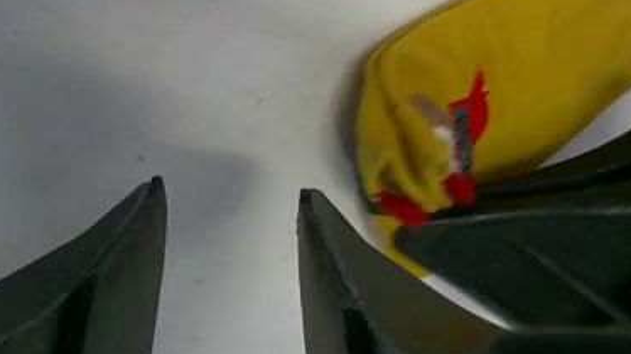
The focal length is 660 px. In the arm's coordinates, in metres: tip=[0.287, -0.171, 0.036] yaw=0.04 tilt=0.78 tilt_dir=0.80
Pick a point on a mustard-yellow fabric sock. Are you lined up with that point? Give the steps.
Mustard-yellow fabric sock: pixel (591, 16)
Going straight down, the gripper lands at: (174, 159)
Gap right in the image ~ 0.155 m
Gap up in the image ~ 0.023 m
Image right, in the arm's axes = (cos(yaw), sin(yaw)) = (cos(0.04), sin(0.04)) = (0.999, 0.040)
Image up, in the arm's axes = (-sin(yaw), cos(yaw)) = (-0.040, 0.999)
Move = gap right * image right + gap up * image up = 0.155 * (0.999, 0.040) + 0.023 * (-0.040, 0.999) = (0.154, 0.029) m
Target = tip + move = (0.287, -0.171) + (0.154, 0.029) = (0.441, -0.142) m
Length of the move = sqrt(0.154**2 + 0.029**2) = 0.157 m
Lined up (within 0.02 m)? 0.157 >= 0.02, so no
